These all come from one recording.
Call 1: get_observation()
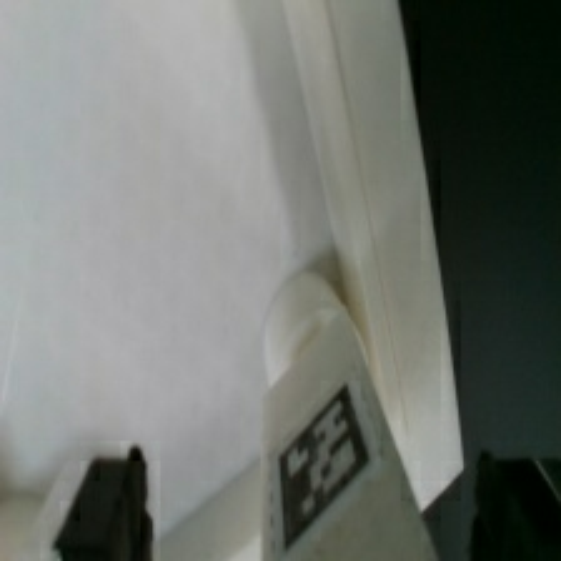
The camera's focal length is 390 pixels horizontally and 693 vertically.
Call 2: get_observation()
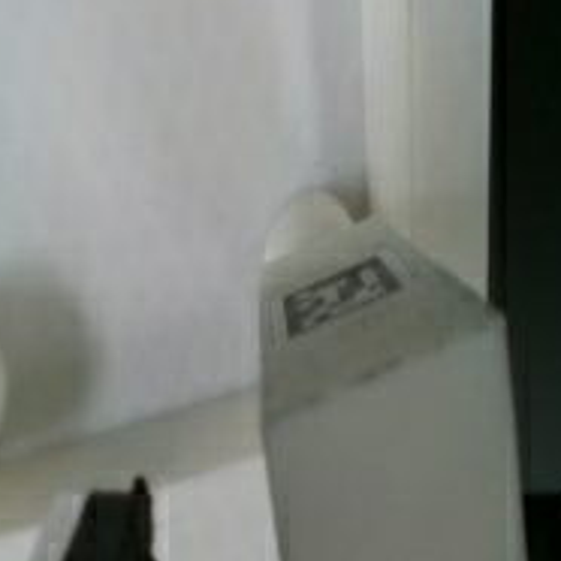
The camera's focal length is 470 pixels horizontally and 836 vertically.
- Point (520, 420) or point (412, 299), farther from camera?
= point (520, 420)
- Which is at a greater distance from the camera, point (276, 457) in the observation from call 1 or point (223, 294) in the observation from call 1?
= point (223, 294) in the observation from call 1
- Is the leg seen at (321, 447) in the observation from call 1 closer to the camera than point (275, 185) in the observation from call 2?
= Yes.
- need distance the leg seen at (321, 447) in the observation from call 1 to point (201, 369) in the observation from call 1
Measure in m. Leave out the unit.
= 0.070
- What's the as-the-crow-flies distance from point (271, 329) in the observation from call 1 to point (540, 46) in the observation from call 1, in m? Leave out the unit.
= 0.128
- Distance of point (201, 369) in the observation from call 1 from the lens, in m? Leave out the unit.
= 0.150
